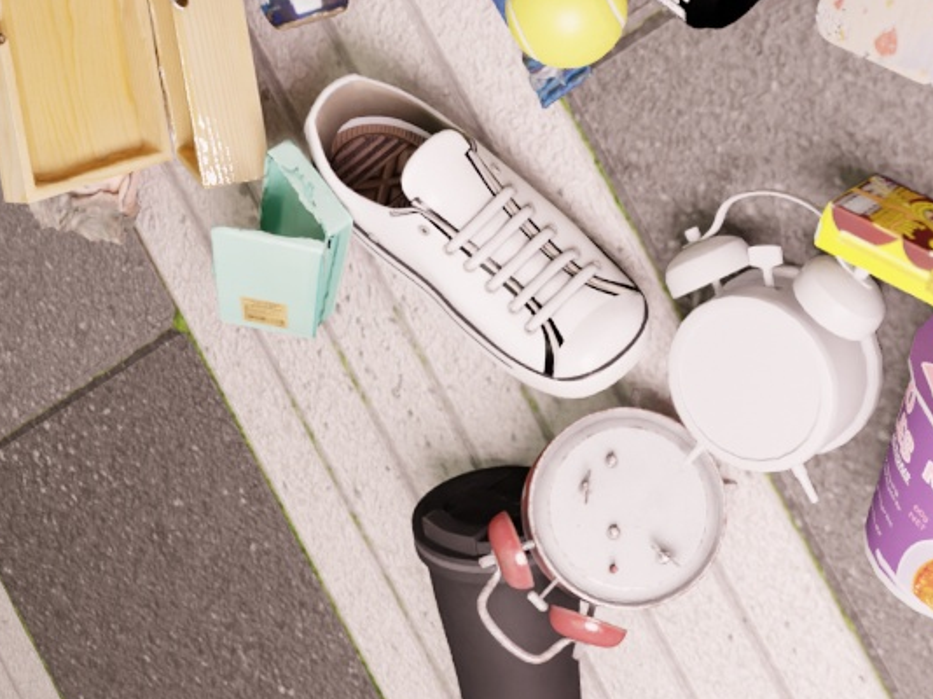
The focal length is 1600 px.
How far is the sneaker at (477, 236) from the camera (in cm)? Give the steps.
Edge pixels: (319, 92), (627, 373)
True size across the line of sight ≈ 23.5 cm
Size in the image = √((627 - 319)² + (373 - 92)²) = 417 px
Distance = focal length · true size / size in the image = 1600 · 23.5 / 417 = 90.2 cm
